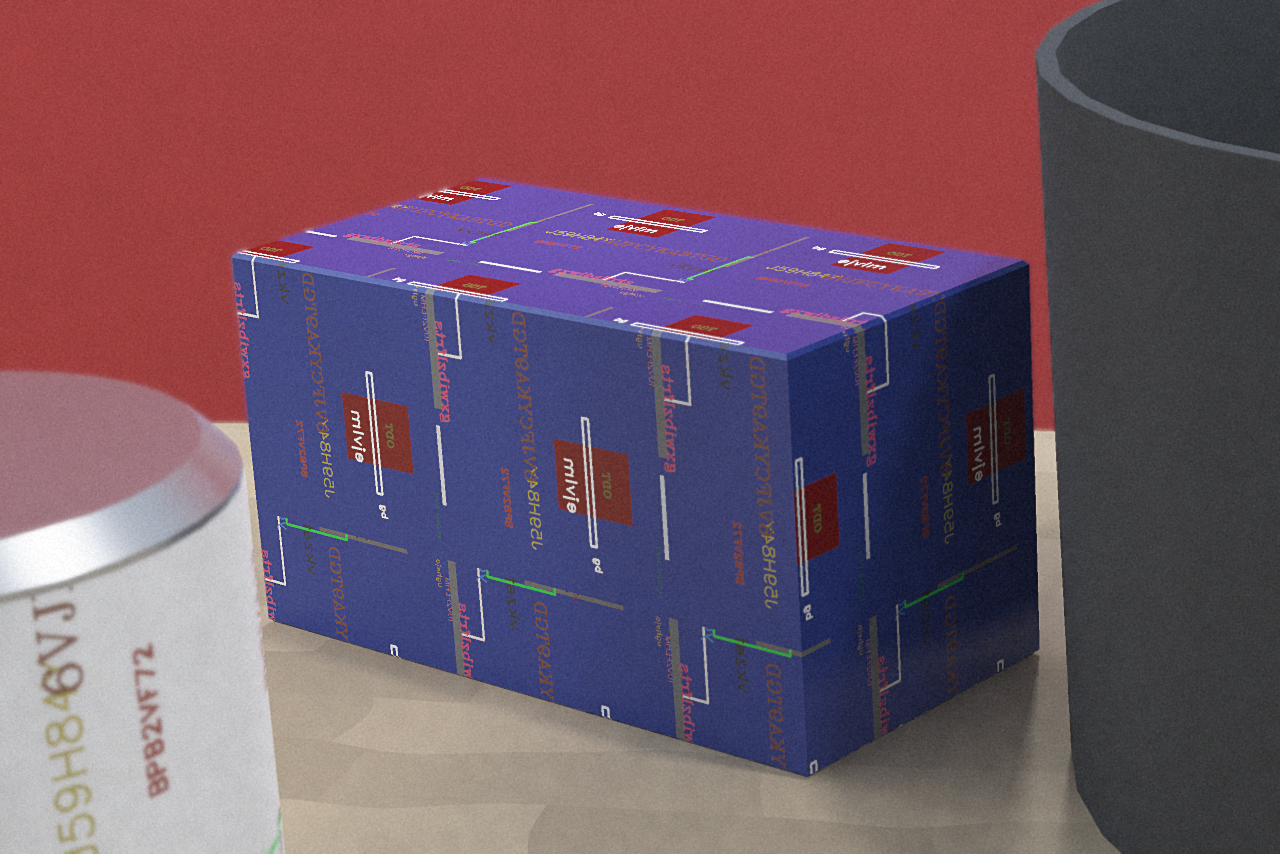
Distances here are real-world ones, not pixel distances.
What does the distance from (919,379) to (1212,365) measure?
0.315 feet

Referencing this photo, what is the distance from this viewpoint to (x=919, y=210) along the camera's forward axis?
2917mm

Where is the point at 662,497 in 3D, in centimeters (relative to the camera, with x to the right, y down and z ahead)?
(0.4, 1.1, 52.3)

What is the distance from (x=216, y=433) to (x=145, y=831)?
0.154 ft

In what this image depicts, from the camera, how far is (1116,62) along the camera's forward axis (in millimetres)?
527

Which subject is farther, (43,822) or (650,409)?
(650,409)

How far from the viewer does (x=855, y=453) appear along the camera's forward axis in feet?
1.687

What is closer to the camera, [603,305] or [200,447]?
[200,447]

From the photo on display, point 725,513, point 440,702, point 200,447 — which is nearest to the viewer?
point 200,447

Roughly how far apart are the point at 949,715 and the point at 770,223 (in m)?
0.097

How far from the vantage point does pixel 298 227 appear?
9.826 ft

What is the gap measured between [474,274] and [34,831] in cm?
24.5

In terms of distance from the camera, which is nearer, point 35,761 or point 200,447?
point 35,761

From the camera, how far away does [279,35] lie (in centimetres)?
294.0

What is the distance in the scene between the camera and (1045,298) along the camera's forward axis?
2.928 metres

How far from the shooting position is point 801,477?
0.505 meters

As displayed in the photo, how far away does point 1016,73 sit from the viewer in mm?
2867

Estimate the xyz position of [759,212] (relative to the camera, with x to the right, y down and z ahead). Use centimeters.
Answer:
(10.9, -19.6, 293.6)

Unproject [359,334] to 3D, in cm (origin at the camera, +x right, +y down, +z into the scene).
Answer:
(-4.9, -1.6, 56.3)

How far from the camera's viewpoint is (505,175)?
9.694ft

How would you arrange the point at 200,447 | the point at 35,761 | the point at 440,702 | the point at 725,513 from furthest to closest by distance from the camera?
1. the point at 440,702
2. the point at 725,513
3. the point at 200,447
4. the point at 35,761

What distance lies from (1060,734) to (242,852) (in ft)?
0.710

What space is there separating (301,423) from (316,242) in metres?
0.033
